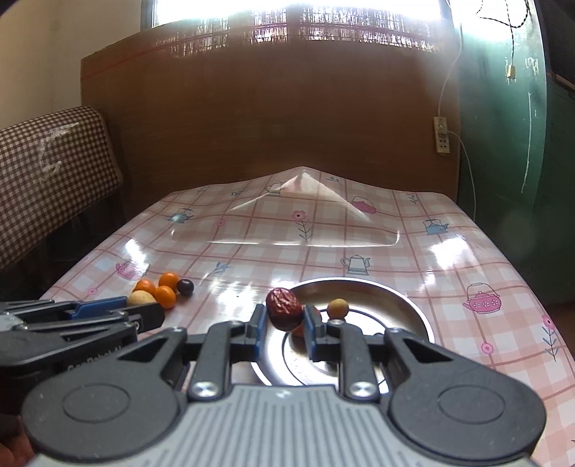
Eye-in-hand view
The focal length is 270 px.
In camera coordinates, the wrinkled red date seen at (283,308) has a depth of 13.4 centimetres.
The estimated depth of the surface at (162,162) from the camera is 102.3 centimetres.
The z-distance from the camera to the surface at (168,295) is 32.2 centimetres.
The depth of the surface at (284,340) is 27.6 centimetres.
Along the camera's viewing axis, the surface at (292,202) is 52.6 centimetres out.
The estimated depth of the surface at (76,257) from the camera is 89.9 centimetres.
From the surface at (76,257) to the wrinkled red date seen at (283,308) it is 118.5 centimetres.
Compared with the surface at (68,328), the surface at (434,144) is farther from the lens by 74.8 centimetres.
